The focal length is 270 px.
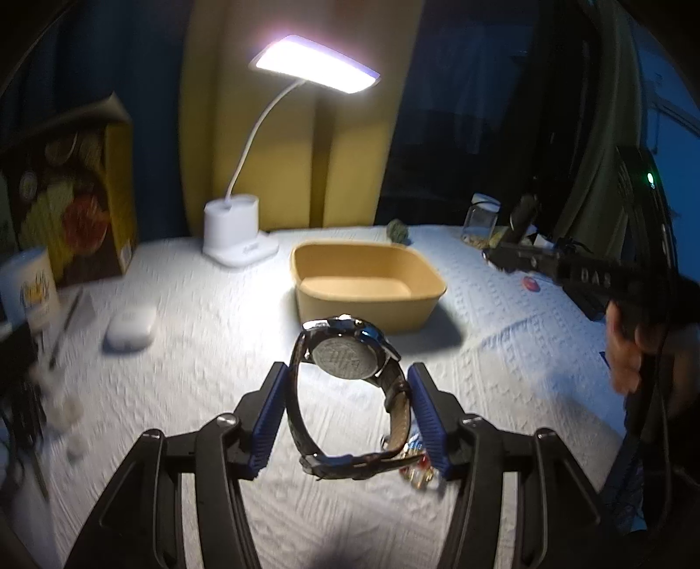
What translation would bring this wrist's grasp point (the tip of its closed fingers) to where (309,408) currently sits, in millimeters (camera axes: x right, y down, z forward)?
(-30, 55, 74)

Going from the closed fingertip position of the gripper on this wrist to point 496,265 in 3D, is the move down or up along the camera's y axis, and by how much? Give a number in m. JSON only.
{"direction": "up", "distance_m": 0.063}

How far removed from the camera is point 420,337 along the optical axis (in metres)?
0.29

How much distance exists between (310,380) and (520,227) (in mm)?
215

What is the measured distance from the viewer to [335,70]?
19.7 cm

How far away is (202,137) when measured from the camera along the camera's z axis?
328 mm

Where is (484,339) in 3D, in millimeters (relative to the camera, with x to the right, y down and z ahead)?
(174, 51, 305)

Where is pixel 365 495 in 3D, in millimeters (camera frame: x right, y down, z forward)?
(14, 137, 151)

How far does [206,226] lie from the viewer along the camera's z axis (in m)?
0.34

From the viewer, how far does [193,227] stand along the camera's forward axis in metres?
0.43

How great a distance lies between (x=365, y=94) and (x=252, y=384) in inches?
17.33

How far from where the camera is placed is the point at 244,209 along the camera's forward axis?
359 mm

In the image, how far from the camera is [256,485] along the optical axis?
5.65 inches

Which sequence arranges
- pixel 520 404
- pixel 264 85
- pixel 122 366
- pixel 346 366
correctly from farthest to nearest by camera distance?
pixel 264 85 → pixel 520 404 → pixel 122 366 → pixel 346 366

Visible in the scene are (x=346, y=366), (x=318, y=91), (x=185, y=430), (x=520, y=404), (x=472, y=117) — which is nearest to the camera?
(x=346, y=366)

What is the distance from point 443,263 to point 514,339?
0.643 feet

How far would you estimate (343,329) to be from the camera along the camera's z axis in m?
0.12

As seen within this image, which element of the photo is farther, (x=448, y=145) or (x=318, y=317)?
(x=448, y=145)

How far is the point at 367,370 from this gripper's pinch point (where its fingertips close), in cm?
1.5

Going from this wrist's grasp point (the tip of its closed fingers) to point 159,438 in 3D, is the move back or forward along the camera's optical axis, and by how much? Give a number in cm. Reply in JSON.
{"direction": "back", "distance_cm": 7.1}

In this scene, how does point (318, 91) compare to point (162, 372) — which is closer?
point (162, 372)

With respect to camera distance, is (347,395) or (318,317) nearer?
(347,395)

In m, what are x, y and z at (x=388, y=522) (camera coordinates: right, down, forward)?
(0.029, 0.152, 0.134)

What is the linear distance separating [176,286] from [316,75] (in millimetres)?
295

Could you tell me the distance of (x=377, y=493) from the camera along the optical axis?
0.15 m

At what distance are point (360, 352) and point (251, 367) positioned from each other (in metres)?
0.15

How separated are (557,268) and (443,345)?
179 millimetres
